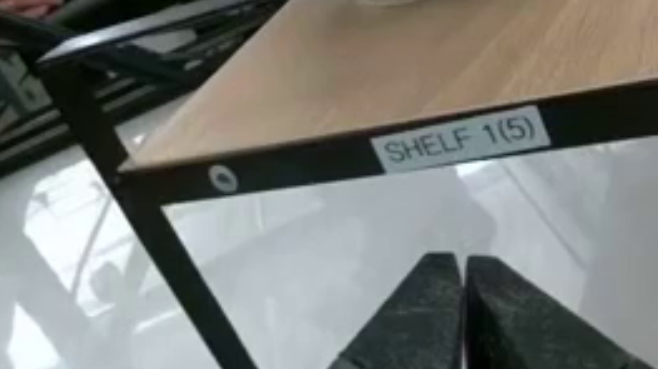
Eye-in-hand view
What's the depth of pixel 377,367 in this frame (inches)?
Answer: 2.9 inches.
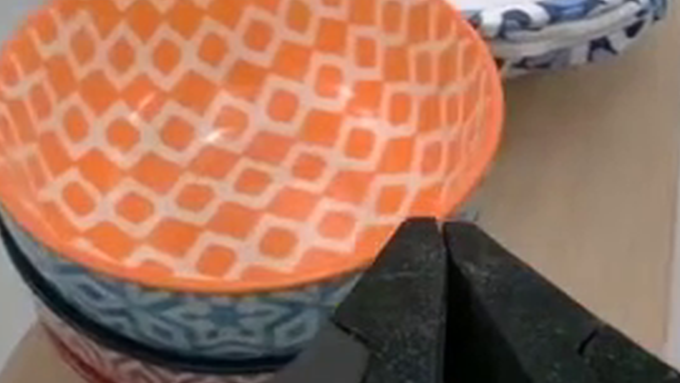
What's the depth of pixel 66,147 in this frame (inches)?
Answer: 8.1 inches.
